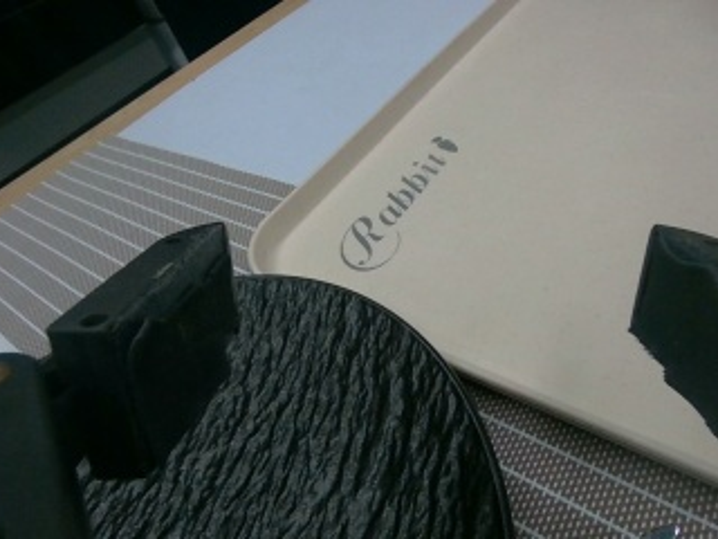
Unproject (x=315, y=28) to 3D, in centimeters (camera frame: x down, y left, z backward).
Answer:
(-23.1, 4.1, -47.0)

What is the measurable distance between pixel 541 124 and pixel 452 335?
144 mm

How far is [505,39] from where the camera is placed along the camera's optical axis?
0.338m

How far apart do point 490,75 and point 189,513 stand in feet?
0.948

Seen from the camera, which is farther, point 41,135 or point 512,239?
point 41,135

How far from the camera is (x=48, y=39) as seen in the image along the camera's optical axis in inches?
57.70

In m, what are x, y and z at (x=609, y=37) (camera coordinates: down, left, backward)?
(-0.152, -0.163, -0.302)

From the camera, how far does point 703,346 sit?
7.6cm

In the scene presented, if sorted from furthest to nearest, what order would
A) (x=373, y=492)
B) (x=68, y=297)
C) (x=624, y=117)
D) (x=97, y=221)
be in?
1. (x=97, y=221)
2. (x=68, y=297)
3. (x=624, y=117)
4. (x=373, y=492)

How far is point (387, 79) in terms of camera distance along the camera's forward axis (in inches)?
13.80

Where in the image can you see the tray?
(602, 169)

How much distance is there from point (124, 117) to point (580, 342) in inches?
17.51

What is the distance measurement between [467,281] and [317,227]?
88 mm

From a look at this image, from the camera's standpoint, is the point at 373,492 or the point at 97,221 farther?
the point at 97,221

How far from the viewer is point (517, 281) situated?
19.1 cm

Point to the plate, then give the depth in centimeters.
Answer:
(319, 427), 16.3 centimeters

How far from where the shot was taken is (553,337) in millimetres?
170

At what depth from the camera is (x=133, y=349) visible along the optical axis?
70 mm

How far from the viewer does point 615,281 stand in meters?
0.177
